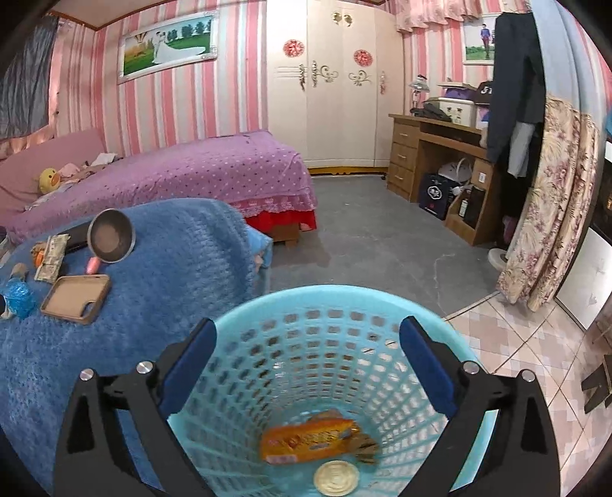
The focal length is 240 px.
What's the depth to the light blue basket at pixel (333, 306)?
approx. 23.4cm

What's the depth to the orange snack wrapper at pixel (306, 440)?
approx. 23.9cm

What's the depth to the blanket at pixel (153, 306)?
approx. 20.1cm

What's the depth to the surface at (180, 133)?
approx. 231.3cm

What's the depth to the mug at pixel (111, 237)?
approx. 27.1cm

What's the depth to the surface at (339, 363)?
approx. 27.2cm

